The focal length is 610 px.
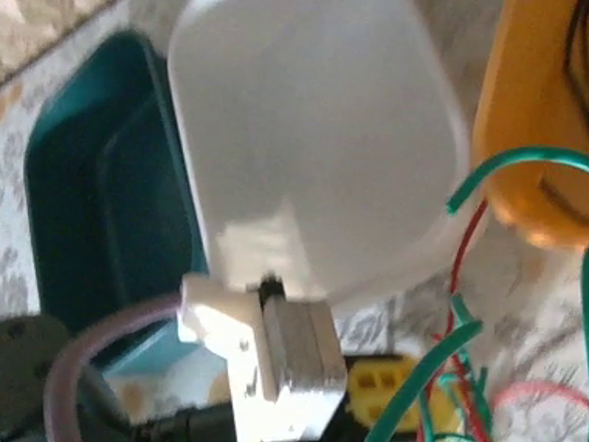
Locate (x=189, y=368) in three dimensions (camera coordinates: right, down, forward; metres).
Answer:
(-0.074, 0.105, 0.433)

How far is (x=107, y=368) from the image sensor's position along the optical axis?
1.258 ft

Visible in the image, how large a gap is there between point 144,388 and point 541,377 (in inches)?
11.76

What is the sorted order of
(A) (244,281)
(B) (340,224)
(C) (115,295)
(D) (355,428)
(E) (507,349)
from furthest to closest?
(C) (115,295) > (B) (340,224) > (A) (244,281) > (E) (507,349) > (D) (355,428)

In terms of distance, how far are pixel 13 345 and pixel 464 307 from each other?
0.20m

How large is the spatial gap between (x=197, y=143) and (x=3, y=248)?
1.198ft

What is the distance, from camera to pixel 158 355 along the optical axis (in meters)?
0.40

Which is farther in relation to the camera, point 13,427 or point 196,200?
point 196,200

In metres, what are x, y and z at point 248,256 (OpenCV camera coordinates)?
(-0.027, 0.022, 0.366)

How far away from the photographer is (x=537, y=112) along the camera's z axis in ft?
0.93

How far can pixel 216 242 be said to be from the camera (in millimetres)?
353

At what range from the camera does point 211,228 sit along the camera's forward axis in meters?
0.36

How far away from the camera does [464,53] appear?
34.7 centimetres

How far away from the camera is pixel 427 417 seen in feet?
0.85

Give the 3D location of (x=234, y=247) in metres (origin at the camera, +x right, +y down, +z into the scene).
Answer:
(-0.035, 0.016, 0.363)

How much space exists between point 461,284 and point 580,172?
82 mm

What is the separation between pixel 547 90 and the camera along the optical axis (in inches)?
11.37

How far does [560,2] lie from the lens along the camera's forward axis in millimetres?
286

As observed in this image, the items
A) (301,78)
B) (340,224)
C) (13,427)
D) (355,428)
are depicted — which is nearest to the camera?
(13,427)

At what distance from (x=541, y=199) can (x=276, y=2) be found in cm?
24.8

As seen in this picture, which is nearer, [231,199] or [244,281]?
[244,281]

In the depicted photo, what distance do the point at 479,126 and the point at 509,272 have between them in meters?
0.09

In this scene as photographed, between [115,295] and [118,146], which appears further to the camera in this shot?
[118,146]
